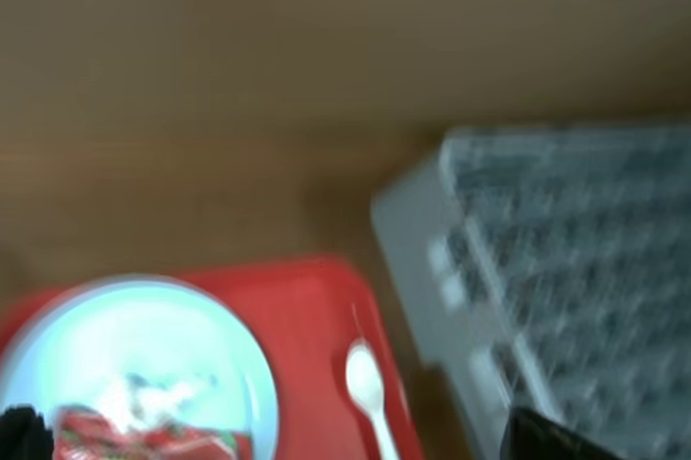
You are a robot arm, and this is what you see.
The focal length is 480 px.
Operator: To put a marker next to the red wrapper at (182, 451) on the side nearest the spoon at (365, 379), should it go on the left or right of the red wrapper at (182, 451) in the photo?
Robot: right
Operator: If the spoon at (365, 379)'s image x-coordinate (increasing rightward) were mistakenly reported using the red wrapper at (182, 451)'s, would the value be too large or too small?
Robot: too small
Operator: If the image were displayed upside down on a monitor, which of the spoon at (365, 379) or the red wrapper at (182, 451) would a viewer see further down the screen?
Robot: the spoon
